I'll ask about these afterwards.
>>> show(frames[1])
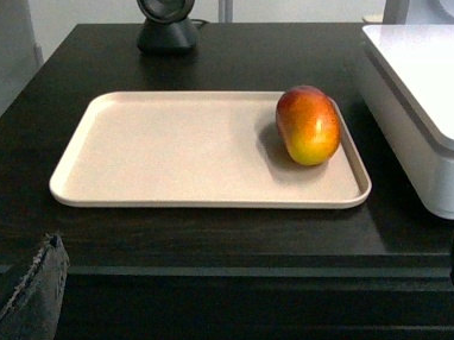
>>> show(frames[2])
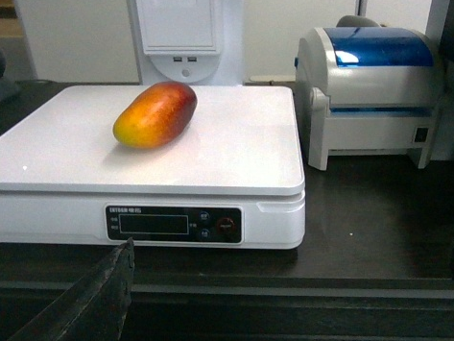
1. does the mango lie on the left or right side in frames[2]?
Left.
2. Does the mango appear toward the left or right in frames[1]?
Right.
